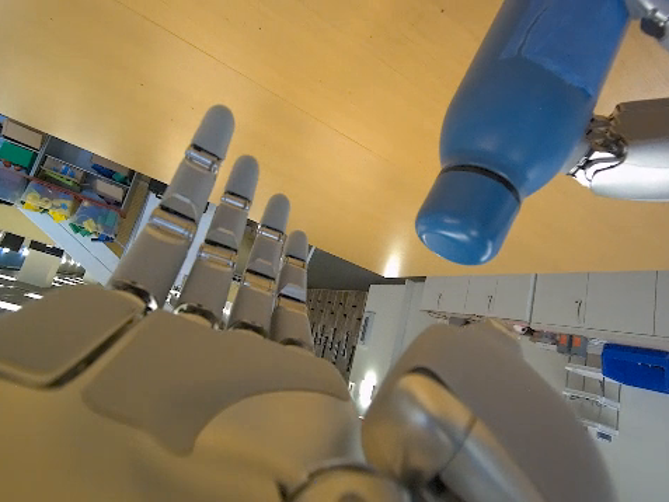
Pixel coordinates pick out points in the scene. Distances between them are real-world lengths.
I'd like to know the distance between the spot at pixel (105,35) and the spot at pixel (641,279). Roughly is fine.
Answer:
141 inches
Distance from the spot at pixel (21,140) to the spot at pixel (637,122)? Roughly is fine.
Answer:
222 inches
Of the spot at pixel (348,167) and the spot at pixel (629,161), which is a longer way from the camera?
Answer:
the spot at pixel (348,167)
what is distance of the spot at pixel (21,140) to the camera
Roughly is fine.
Answer:
145 inches
Estimate the distance between the camera and the spot at pixel (641,279). Roughly is fine.
Answer:
107 inches
What's the depth of the spot at pixel (105,35) in this frame? Roughly is fine.
Answer:
23 inches
